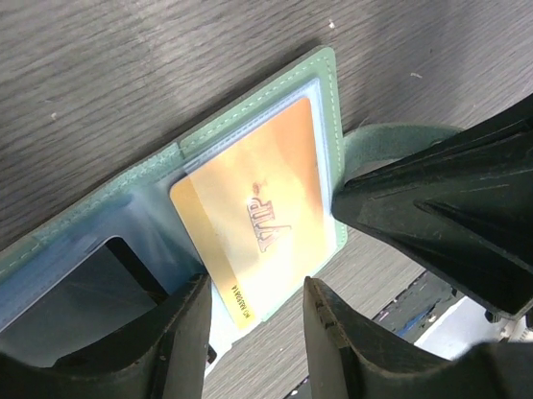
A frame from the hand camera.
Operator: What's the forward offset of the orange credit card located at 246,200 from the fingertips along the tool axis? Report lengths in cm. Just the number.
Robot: 1.5
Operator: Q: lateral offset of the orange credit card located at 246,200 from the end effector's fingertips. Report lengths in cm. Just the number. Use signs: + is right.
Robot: -0.2
